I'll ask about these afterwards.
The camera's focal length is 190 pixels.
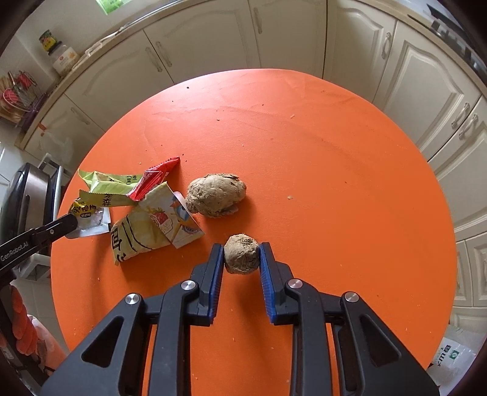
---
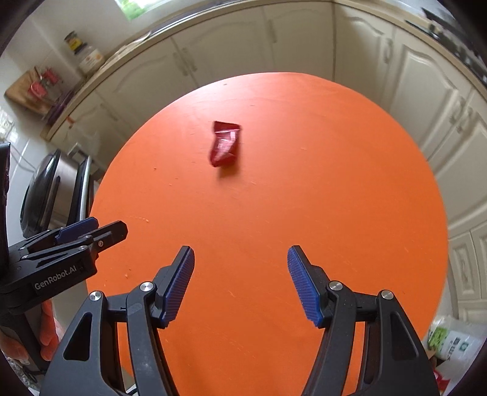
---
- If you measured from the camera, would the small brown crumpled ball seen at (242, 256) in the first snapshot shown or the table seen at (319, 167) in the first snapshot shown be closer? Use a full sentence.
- Between the small brown crumpled ball seen at (242, 256) in the first snapshot shown and the table seen at (319, 167) in the first snapshot shown, the lens is nearest to the small brown crumpled ball.
